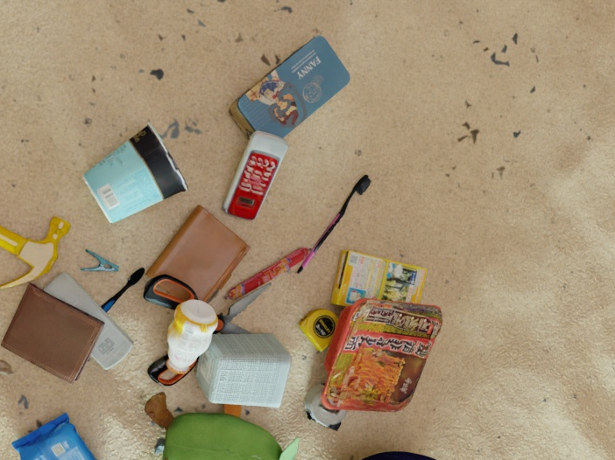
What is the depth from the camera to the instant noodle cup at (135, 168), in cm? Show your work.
Opposite edges: (94, 199), (171, 156)
Actual span parallel to the image plane ≈ 12.3 cm
Span in the image = √((171 − 94)² + (199 − 156)²) = 88 px
Focal length ≈ 800 px
Depth = focal length × actual span ÷ span in the image = 800 × 12.3 ÷ 88 = 111.8 cm
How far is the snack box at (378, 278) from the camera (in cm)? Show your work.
Opposite edges: (336, 276), (421, 296)
Actual span parallel to the image plane ≈ 13.8 cm
Span in the image = √((421 − 336)² + (296 − 276)²) = 87 px
Depth = focal length × actual span ÷ span in the image = 800 × 13.8 ÷ 87 = 126.9 cm
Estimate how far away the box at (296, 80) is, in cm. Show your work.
Opposite edges: (243, 132), (337, 56)
Actual span parallel to the image plane ≈ 17.9 cm
Span in the image = √((337 − 243)² + (132 − 56)²) = 121 px
Depth = focal length × actual span ÷ span in the image = 800 × 17.9 ÷ 121 = 118.3 cm
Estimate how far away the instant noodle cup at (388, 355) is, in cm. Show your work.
Opposite edges: (323, 407), (440, 308)
Actual span parallel to the image plane ≈ 23.3 cm
Span in the image = √((440 − 323)² + (407 − 308)²) = 153 px
Depth = focal length × actual span ÷ span in the image = 800 × 23.3 ÷ 153 = 121.8 cm
